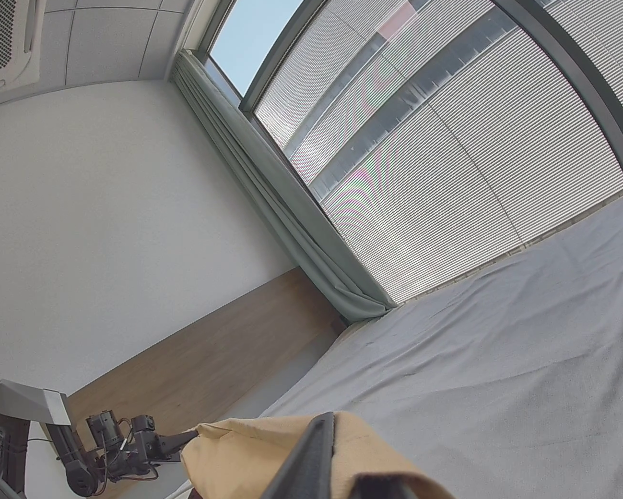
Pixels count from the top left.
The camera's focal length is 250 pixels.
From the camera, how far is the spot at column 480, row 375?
359 millimetres
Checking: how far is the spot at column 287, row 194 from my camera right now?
1378 millimetres
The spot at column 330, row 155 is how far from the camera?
1335 millimetres
